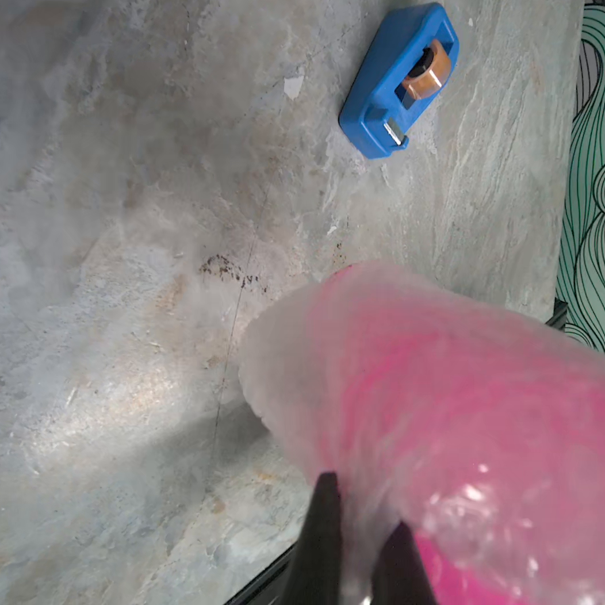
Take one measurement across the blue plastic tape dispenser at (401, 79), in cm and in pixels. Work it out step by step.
True size ≈ 6.5 cm
Edges: (365, 57), (433, 99)
Size in the image = √((433 − 365)² + (99 − 57)²) = 80 px
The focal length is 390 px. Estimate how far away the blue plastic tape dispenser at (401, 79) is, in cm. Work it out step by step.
Depth = focal length × true size ÷ size in the image = 390 × 6.5 ÷ 80 = 31.7 cm
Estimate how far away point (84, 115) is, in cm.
21.1
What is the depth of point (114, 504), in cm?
26.2
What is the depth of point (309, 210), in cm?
32.0
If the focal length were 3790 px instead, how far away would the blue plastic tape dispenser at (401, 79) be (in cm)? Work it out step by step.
Depth = focal length × true size ÷ size in the image = 3790 × 6.5 ÷ 80 = 307.9 cm
